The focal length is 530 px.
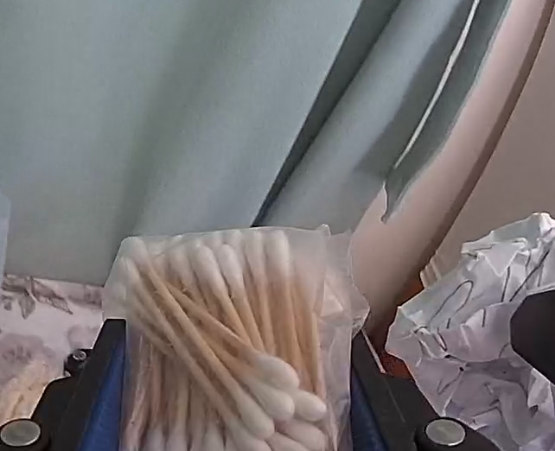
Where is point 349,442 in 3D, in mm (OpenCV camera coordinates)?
(15, 43, 98)

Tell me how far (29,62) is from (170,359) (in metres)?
0.286

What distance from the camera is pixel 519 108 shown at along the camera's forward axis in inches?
19.99

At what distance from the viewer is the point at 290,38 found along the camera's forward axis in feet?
1.118

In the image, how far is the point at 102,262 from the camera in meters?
0.472

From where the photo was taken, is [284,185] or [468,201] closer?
[284,185]

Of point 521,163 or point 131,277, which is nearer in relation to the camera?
point 131,277

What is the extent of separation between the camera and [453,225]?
22.84 inches

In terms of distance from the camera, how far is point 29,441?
74 millimetres

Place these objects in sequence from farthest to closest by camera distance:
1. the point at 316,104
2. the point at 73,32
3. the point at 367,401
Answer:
the point at 316,104, the point at 73,32, the point at 367,401

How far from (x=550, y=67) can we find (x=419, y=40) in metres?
0.201

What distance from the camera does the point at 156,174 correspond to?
0.425m

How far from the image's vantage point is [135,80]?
1.174 ft

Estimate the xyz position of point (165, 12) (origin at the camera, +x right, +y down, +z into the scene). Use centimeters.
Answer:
(-7.3, -14.2, 33.1)

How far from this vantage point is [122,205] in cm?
43.4

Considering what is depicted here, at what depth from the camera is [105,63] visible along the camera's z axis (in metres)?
0.338

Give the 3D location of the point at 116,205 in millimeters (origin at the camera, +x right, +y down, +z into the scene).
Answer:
(-134, -16, 431)

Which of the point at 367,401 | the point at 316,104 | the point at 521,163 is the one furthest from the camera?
the point at 521,163

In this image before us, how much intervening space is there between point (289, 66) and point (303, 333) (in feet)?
0.884

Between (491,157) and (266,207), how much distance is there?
0.868 feet

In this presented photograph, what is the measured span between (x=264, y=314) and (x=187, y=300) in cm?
1.7

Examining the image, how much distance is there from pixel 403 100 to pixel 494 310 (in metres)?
0.267

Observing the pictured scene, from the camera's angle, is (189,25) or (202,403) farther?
(189,25)
